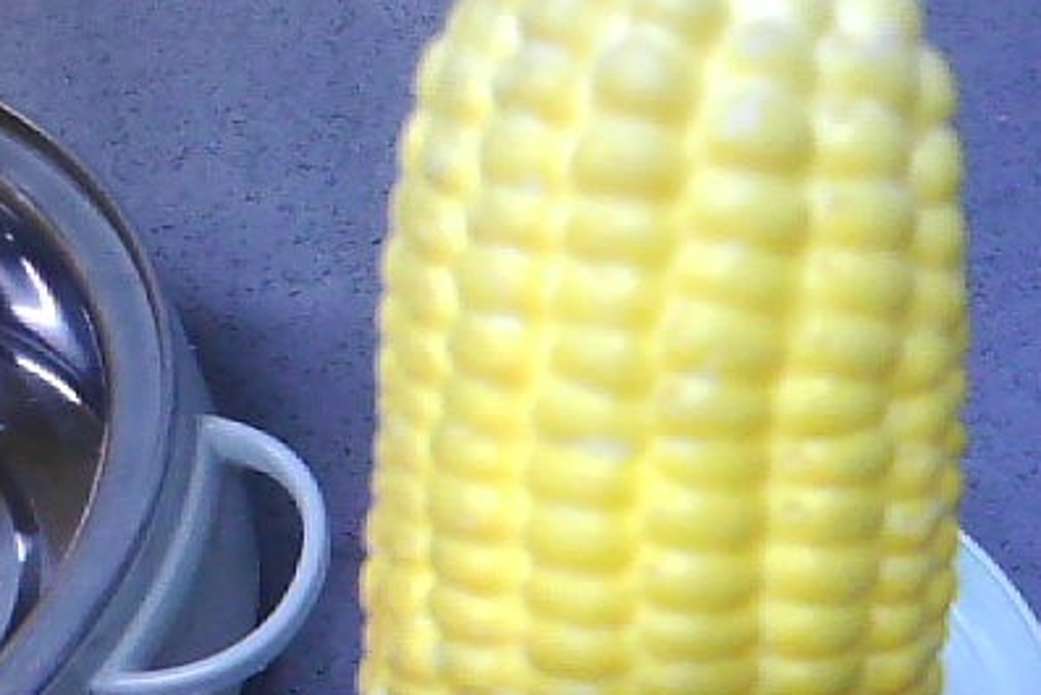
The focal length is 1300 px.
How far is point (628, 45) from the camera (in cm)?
7.9
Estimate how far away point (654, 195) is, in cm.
8.0
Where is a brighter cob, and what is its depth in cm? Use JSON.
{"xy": [659, 533], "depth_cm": 8.3}
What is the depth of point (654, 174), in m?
0.079
